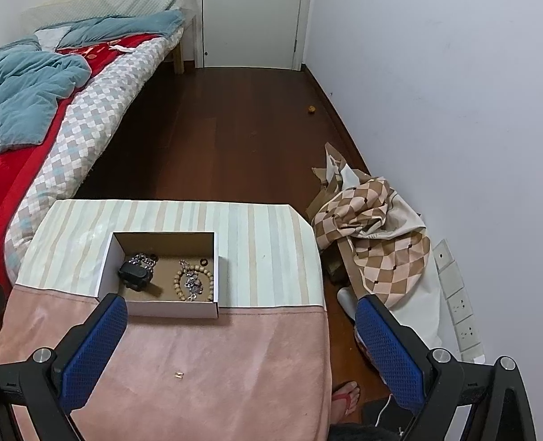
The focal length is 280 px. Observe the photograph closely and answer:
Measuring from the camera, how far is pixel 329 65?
1630 millimetres

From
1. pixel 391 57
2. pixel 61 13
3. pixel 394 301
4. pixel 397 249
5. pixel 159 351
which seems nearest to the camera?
pixel 159 351

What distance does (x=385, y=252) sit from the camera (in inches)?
32.03

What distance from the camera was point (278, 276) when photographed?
0.46 metres

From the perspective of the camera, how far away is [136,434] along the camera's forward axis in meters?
0.26

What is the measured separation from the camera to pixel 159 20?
52.44 inches

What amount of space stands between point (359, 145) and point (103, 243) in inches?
49.92

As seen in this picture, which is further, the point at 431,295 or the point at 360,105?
the point at 360,105

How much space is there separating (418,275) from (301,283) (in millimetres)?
463

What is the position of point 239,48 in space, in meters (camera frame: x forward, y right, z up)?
(1.995, -0.236, 1.457)

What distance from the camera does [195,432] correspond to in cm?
28.6

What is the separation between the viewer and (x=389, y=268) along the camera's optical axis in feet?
2.55

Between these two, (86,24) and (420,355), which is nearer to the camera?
(420,355)

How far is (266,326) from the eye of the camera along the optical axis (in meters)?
0.41

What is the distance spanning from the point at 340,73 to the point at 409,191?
0.95 metres

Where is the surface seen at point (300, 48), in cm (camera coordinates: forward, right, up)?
(204.6, 28.9, 147.7)

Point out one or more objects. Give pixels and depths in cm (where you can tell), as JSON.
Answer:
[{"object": "white cardboard box", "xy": [158, 309], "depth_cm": 35.9}, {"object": "silver chain", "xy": [141, 259]}, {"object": "sandal", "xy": [346, 396], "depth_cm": 67.3}, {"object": "tiny gold earring", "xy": [178, 374], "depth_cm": 33.6}, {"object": "wooden bead bracelet", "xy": [190, 276]}]

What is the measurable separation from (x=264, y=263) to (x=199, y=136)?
1.14m
